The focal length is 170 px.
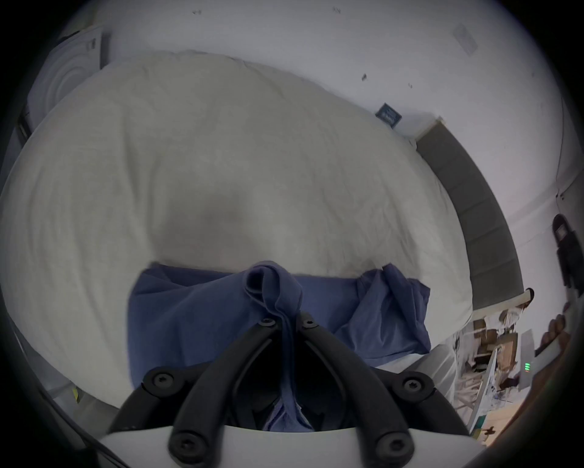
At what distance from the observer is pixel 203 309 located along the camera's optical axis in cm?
13.6

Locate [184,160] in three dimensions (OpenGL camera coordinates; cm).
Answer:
(-16.0, 11.1, -21.1)

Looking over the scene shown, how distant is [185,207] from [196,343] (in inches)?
6.20

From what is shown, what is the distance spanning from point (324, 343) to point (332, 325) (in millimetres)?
153

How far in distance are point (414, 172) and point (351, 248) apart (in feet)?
2.068

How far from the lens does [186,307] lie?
0.435 feet

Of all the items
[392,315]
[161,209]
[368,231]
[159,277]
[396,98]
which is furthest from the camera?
[396,98]

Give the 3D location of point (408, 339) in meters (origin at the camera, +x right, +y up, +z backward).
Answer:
(0.181, -0.163, -0.199)

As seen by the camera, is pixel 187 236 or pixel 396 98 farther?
pixel 396 98

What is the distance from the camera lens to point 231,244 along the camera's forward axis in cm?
20.0

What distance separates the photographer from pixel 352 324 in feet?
0.636

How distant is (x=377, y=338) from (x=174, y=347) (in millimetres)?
240

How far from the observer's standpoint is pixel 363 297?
22.9cm

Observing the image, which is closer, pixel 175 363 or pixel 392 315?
pixel 175 363

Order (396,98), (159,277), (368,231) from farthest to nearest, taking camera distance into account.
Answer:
(396,98)
(368,231)
(159,277)

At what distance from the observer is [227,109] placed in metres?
0.294

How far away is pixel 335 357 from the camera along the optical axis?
0.058 meters

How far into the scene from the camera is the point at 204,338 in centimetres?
13.0

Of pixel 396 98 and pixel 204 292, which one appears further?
pixel 396 98

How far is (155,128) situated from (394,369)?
2.025 ft

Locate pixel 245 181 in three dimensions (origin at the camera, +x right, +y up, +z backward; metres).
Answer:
(-0.068, 0.079, -0.242)

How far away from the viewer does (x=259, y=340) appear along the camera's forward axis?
71 millimetres

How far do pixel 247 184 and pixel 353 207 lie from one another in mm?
205
